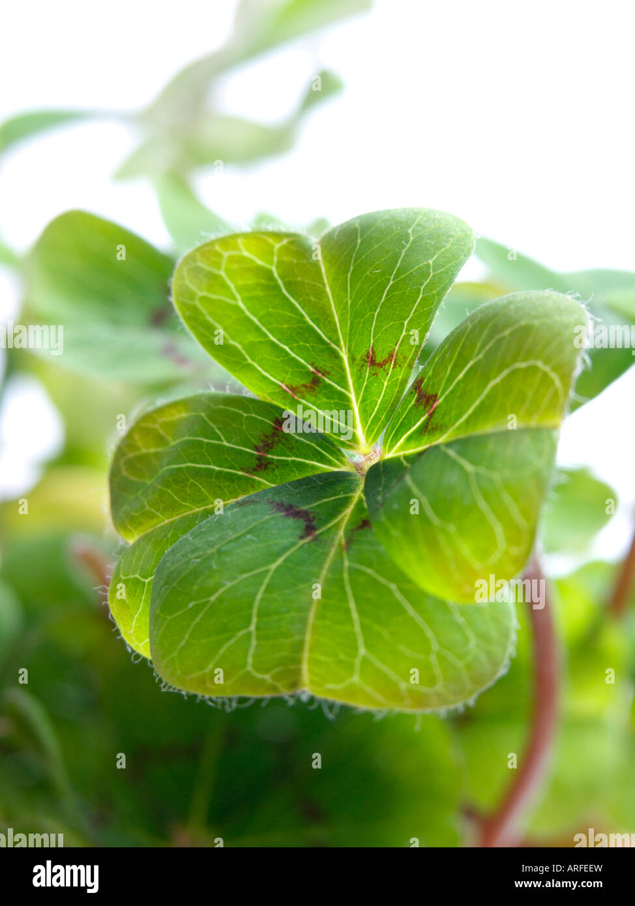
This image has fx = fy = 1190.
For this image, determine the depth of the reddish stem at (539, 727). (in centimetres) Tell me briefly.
Approximately 12.3 cm.
